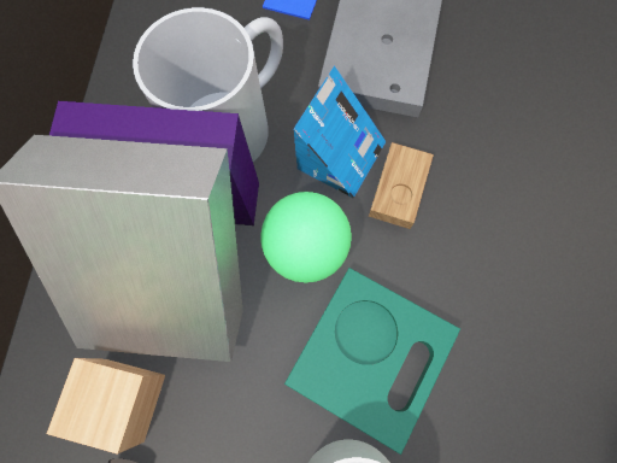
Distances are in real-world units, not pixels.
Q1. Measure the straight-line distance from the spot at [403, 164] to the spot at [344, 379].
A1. 6.8 inches

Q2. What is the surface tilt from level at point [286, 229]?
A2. 24°

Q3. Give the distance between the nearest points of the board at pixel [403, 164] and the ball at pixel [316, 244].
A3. 1.0 inches

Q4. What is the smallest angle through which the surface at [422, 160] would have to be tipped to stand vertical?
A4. 90°

